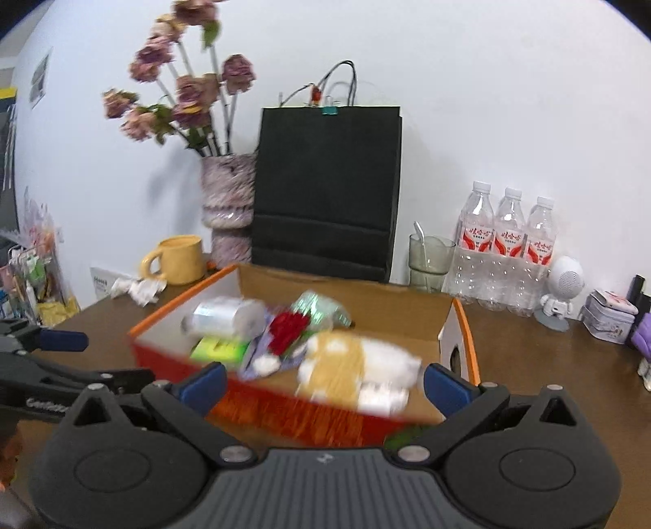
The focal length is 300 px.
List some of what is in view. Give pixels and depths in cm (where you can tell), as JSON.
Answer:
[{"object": "orange cardboard box", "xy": [285, 411], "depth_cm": 22.5}, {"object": "green packet", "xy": [220, 350], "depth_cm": 32.9}, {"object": "white jar", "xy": [224, 315], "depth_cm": 32.7}, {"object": "glass", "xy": [429, 259]}]

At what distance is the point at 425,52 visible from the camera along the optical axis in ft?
1.36

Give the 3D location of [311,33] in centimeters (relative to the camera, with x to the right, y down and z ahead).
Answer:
(-3.3, -54.4, 45.9)

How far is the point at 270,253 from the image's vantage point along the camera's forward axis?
55.5cm

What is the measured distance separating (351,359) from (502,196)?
0.44 meters

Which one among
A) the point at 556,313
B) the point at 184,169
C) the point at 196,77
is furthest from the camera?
the point at 184,169

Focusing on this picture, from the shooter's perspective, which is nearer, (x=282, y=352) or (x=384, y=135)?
(x=282, y=352)

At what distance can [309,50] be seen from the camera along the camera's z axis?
1.572ft

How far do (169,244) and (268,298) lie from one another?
0.29 meters

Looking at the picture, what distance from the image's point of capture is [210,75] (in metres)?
0.39

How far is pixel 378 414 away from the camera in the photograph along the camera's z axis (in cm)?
19.9

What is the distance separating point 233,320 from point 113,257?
0.97 meters

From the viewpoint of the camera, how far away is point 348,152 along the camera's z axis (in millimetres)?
447

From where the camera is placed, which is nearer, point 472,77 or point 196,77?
point 196,77

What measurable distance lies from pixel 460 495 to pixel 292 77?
2.260 feet

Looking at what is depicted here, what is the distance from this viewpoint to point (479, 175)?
1.578 feet

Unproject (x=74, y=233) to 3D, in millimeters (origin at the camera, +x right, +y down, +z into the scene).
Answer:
(-1183, -277, 1029)

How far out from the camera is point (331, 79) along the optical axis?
0.50m
